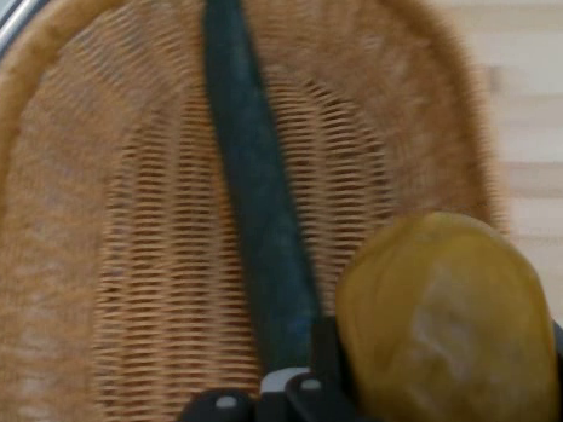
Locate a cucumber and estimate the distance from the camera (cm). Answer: (254, 179), 37.5 cm
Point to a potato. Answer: (448, 336)
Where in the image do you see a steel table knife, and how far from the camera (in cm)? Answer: no steel table knife visible
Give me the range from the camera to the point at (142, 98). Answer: ~44.6 cm
